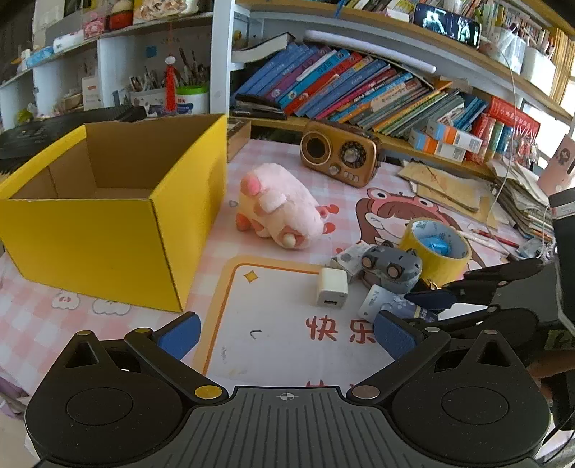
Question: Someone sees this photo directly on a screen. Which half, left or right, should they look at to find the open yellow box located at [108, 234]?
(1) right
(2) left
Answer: (2)

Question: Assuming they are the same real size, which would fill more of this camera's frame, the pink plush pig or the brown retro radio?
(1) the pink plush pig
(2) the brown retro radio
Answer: (1)

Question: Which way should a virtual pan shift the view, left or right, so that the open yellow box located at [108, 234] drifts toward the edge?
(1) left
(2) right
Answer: (2)

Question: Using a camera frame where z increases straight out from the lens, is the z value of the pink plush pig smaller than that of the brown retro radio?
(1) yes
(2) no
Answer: (1)

